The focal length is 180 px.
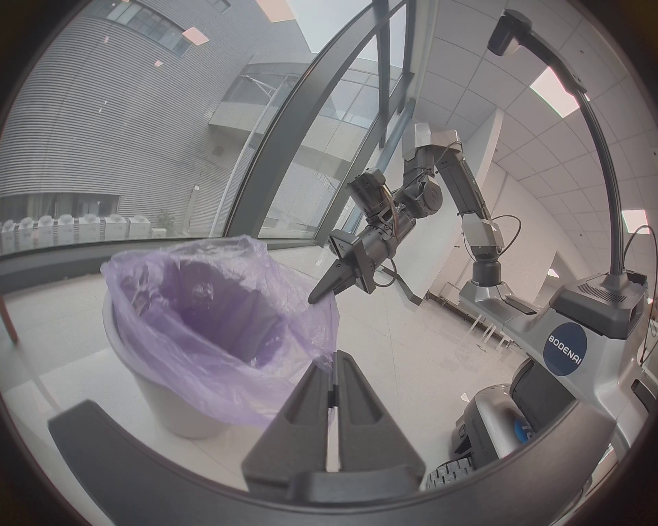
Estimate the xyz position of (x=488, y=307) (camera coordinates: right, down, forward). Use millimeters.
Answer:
(413, 113, 354)

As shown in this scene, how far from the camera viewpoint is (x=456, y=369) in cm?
84.7

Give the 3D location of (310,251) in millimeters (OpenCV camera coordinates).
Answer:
(-191, -128, 1814)

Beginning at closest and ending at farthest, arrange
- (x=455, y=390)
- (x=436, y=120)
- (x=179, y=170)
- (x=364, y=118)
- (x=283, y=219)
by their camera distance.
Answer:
(x=179, y=170), (x=455, y=390), (x=283, y=219), (x=364, y=118), (x=436, y=120)

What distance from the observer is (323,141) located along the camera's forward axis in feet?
3.920

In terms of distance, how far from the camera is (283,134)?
2.287 ft

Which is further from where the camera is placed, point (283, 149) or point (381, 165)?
point (381, 165)

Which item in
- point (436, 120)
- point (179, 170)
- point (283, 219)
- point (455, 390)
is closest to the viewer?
point (179, 170)

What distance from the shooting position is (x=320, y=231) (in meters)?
2.246

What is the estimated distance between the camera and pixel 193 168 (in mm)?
510

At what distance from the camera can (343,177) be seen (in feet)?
6.662

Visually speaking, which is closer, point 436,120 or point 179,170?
point 179,170

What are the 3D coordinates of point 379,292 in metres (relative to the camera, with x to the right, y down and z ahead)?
(0.504, 0.283, 1.700)

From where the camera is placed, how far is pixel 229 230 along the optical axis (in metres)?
0.808

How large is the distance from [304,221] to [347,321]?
3.840 feet

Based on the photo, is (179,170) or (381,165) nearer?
(179,170)

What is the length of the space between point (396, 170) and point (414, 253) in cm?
167.4

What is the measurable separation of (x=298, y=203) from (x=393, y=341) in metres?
1.214

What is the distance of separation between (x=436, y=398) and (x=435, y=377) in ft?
0.557

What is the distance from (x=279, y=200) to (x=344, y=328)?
0.910 metres

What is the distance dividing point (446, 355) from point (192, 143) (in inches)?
68.85

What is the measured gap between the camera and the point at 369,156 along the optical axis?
6.950 ft

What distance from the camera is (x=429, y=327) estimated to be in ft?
4.693
